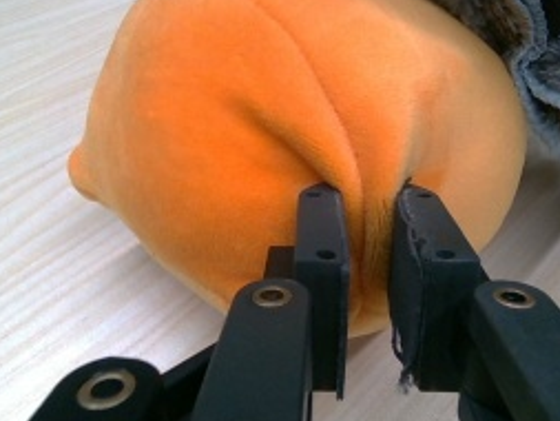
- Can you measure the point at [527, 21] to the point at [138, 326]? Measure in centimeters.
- 15.8 cm
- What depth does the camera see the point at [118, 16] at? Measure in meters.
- 0.309 m
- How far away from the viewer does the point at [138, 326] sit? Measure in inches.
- 6.8 in
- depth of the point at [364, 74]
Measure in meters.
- 0.103 m
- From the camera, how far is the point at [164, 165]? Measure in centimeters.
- 10.6 cm
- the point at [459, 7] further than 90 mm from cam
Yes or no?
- yes
